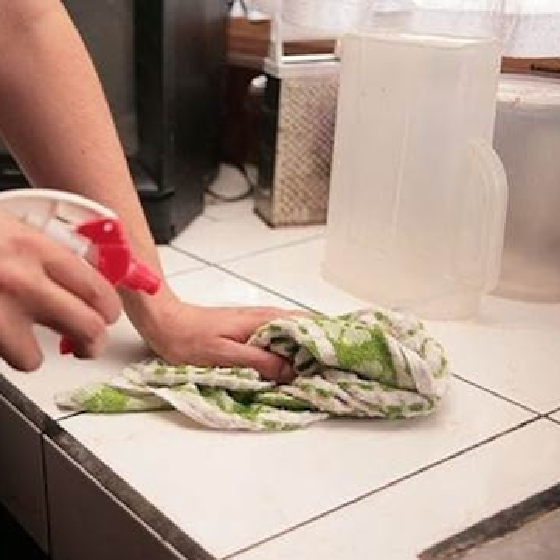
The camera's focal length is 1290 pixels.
Do you know how wide the pitcher handle near 490,208 is (cm)?
Answer: About 2.8 centimetres.
What would the pitcher handle near 490,208 measure tip to tip (cm)?
Answer: About 13.5 centimetres, I think.
Depth of the dish towel near 320,383 from the viewer (cm)?
Answer: 105.3 centimetres from the camera.
Let me know the depth of the pitcher handle near 490,208. Use cm.
Answer: 117.8 centimetres, roughly.
